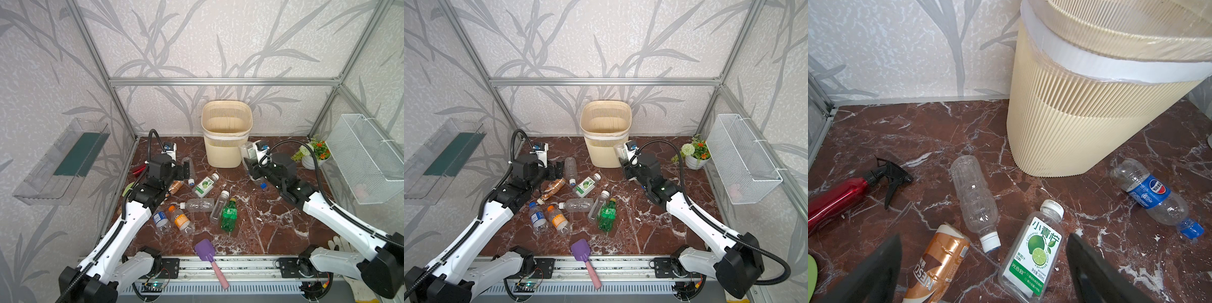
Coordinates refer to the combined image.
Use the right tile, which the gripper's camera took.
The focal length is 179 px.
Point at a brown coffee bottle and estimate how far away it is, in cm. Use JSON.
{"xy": [943, 263], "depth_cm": 25.8}
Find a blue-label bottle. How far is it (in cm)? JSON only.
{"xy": [1149, 194], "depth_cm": 34.9}
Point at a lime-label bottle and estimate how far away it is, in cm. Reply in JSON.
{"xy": [1033, 249], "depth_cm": 29.1}
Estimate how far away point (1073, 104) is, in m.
0.236
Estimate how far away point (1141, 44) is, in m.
0.161
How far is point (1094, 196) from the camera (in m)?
0.393
